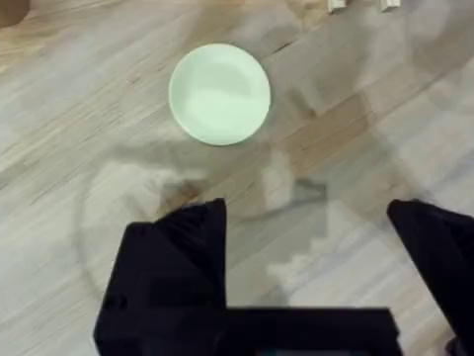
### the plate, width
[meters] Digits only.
0.116

